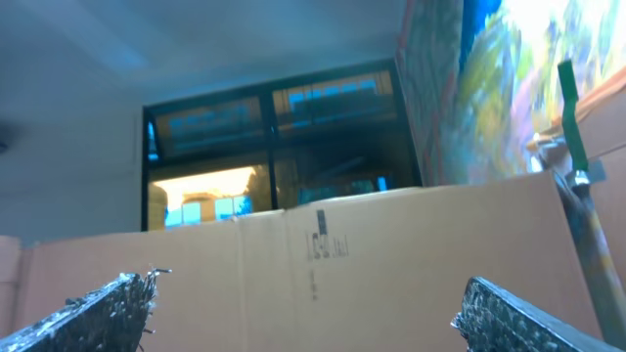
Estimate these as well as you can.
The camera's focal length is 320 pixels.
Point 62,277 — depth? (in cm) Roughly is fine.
99 centimetres.
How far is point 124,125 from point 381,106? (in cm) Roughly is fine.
261 centimetres.
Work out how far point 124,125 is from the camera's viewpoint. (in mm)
3278 millimetres.
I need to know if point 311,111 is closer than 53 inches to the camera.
No.
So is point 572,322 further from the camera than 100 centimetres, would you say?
No.
